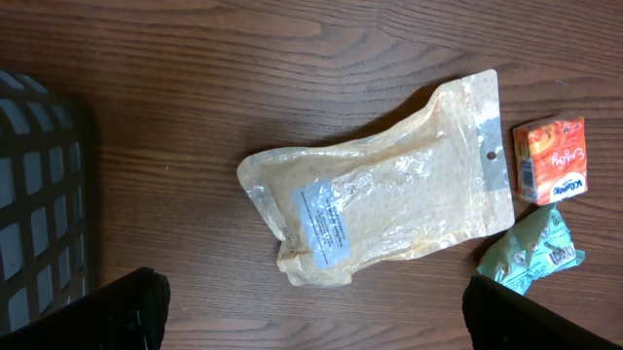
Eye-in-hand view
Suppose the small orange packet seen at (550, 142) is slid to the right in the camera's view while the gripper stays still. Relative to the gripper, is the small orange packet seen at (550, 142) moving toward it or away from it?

away from it

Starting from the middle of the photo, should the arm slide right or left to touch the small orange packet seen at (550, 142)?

right

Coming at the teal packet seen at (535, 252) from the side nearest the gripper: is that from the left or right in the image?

left

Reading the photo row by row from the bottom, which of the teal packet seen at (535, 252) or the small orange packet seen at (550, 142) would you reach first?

the teal packet

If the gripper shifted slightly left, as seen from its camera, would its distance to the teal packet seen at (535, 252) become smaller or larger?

larger

